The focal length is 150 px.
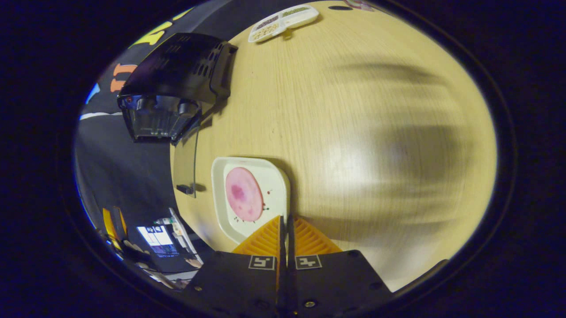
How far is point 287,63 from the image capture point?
0.438 feet

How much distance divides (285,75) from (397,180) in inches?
6.57

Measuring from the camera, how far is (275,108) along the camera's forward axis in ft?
0.482

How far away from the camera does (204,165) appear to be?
0.870 ft

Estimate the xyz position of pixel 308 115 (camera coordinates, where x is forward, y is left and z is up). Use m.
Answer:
(0.124, -0.023, 0.049)

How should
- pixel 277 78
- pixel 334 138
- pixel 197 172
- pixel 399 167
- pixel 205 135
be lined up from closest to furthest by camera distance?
pixel 399 167 < pixel 334 138 < pixel 277 78 < pixel 205 135 < pixel 197 172

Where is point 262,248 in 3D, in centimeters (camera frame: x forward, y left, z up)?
(8.4, 1.6, -7.1)

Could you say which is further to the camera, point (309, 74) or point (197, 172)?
point (197, 172)

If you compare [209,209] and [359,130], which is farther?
[209,209]

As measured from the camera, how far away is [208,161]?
253 mm

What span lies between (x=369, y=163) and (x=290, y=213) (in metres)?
0.097

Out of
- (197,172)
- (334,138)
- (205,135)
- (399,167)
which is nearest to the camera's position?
(399,167)

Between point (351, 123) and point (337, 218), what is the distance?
0.310 feet

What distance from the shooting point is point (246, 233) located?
18.5 centimetres

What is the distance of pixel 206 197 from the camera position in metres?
0.276

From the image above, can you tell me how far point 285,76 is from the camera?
137 millimetres

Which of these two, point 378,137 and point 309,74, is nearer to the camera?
point 378,137

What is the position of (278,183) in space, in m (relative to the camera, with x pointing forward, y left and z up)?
(0.146, 0.005, -0.024)

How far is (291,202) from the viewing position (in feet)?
0.460

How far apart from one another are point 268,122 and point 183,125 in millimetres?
233

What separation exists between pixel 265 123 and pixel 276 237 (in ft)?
0.439

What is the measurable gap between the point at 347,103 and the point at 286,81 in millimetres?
77

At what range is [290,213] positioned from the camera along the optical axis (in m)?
0.141
